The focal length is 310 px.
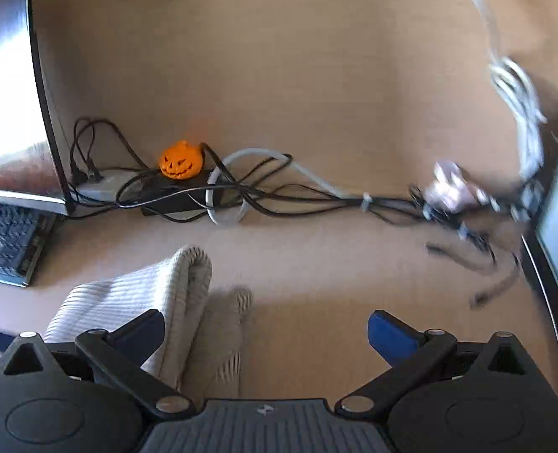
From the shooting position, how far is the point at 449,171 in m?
0.318

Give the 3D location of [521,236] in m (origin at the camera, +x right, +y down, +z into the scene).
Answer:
(0.271, 0.007, 0.274)

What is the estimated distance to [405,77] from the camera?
0.286m

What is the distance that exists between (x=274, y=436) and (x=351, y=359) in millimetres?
200

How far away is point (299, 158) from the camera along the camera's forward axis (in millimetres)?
381

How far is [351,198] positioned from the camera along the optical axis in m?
0.347

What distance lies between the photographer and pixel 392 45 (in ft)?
0.887

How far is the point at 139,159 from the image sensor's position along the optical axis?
0.453 meters

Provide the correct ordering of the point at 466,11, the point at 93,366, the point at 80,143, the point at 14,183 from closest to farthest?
the point at 93,366, the point at 466,11, the point at 14,183, the point at 80,143

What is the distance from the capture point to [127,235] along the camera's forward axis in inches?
14.70

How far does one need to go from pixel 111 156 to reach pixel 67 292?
25.6 cm

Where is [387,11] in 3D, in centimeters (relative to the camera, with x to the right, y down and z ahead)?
(11.1, -21.7, 24.9)

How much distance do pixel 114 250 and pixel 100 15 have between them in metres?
0.337

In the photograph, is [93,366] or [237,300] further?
[237,300]

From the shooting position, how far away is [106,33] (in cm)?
33.2

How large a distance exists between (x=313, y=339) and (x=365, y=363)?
47mm

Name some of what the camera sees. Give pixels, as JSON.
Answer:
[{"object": "black box among tangled cables", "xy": [171, 200]}]

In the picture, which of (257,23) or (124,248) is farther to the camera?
(124,248)
